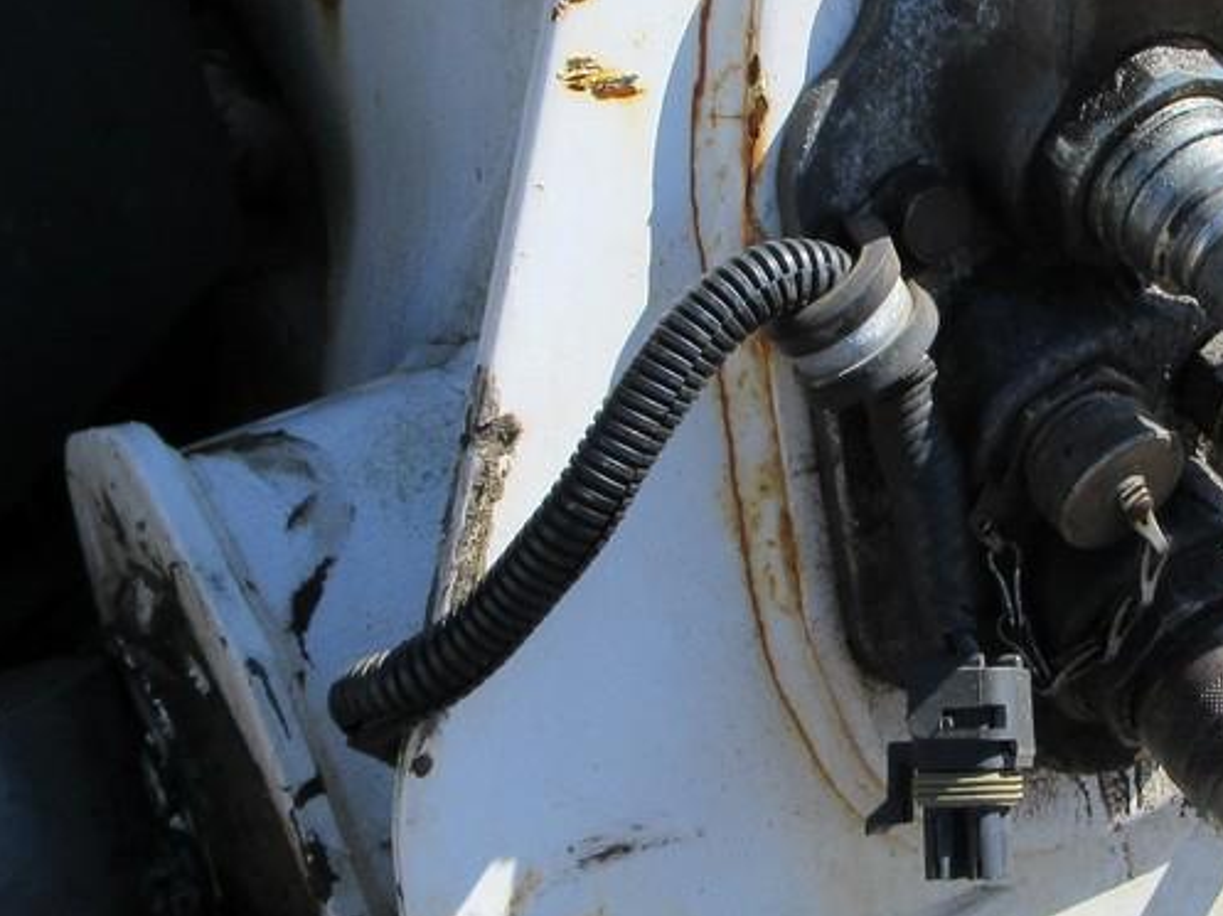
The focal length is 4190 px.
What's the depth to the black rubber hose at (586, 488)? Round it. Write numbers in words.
Thirty-six inches.
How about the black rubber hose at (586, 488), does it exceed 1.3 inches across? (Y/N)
N.
